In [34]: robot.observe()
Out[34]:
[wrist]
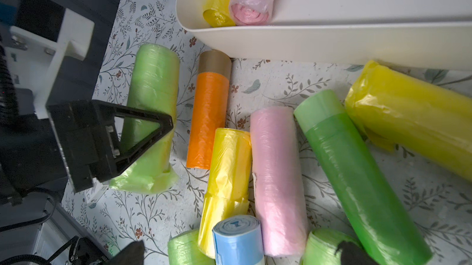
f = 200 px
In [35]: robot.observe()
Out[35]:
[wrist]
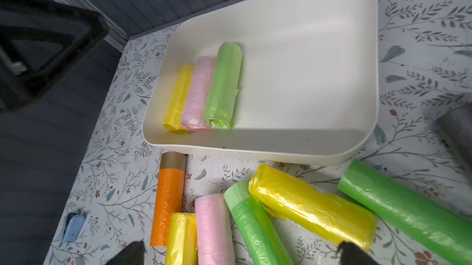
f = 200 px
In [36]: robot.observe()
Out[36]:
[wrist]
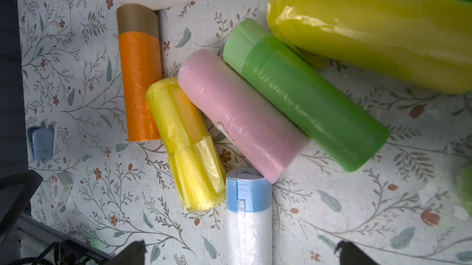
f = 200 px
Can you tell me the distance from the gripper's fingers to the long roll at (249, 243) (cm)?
9.6
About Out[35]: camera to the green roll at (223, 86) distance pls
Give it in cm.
34.5
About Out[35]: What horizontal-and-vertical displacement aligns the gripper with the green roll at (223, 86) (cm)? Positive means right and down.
(-3.8, -1.2)
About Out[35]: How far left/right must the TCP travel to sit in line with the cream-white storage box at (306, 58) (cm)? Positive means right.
10.5
